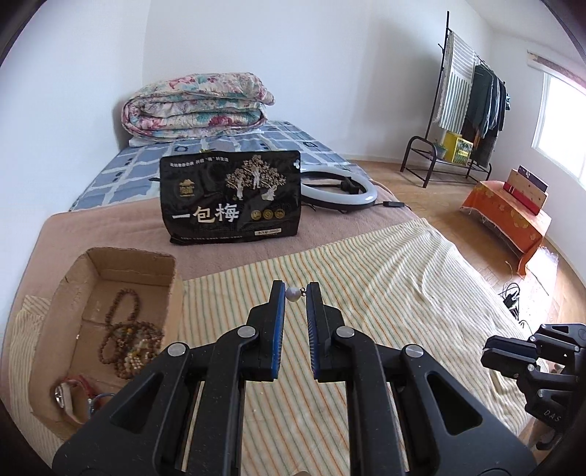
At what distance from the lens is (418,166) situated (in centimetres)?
206.8

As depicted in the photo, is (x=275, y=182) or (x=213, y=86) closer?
(x=275, y=182)

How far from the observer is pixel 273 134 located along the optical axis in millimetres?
1122

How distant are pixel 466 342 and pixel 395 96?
2.063 metres

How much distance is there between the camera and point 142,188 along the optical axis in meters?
0.515

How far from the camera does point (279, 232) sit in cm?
39.8

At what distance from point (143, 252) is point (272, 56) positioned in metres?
1.517

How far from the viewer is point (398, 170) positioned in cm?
189.7

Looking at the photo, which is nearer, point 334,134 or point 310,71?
point 310,71

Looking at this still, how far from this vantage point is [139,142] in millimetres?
828

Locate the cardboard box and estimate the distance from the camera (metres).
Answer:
(121, 271), 0.254 metres

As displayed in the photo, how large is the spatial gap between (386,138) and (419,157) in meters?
0.477

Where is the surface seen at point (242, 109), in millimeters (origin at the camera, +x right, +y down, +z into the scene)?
(-245, -585, 954)

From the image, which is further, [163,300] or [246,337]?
[163,300]

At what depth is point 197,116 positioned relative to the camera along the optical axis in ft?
2.934

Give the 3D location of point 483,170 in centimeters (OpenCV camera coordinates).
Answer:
(235.8, -74.7, 198.3)

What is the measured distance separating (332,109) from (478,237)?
1.434 metres

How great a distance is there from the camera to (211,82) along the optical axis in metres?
0.806
